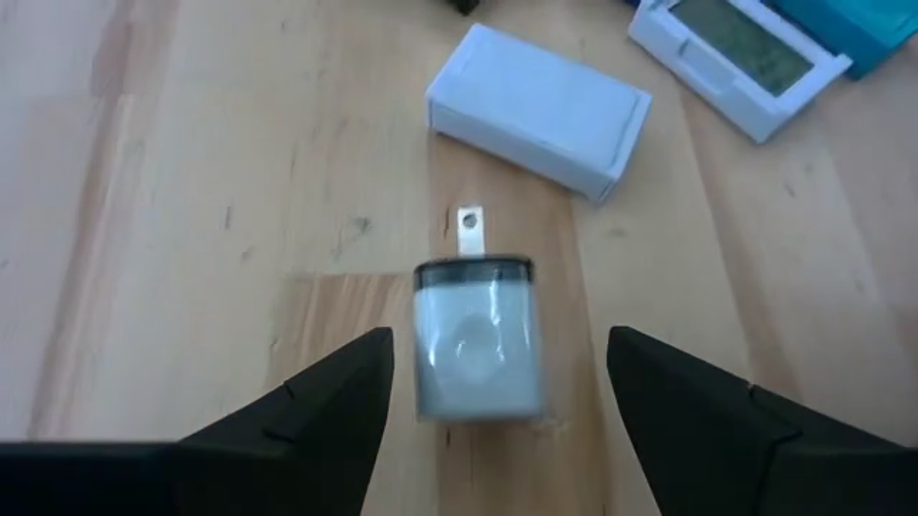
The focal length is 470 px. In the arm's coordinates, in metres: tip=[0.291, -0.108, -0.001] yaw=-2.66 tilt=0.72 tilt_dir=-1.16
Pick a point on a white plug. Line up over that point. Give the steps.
White plug: pixel (476, 340)
Spot straight below the gripper: (506, 343)
Offset right in the picture ≈ -0.008 m
Offset up in the picture ≈ -0.002 m
Picture right, in the arm's axes = (cos(yaw), sin(yaw)) = (cos(-2.66), sin(-2.66)) = (-0.886, -0.463)
Picture up, in the arm's axes = (-sin(yaw), cos(yaw)) = (0.463, -0.886)
Move = offset right * picture right + offset up * picture up = -0.008 * (-0.886, -0.463) + (-0.002) * (0.463, -0.886) = (0.006, 0.005) m
Goal = tip + move = (0.291, -0.108) + (0.006, 0.005) = (0.297, -0.103) m
Distance to move = sqrt(0.006^2 + 0.005^2) = 0.008 m
Lined up already (within 0.02 m)? 0.008 < 0.02, so yes
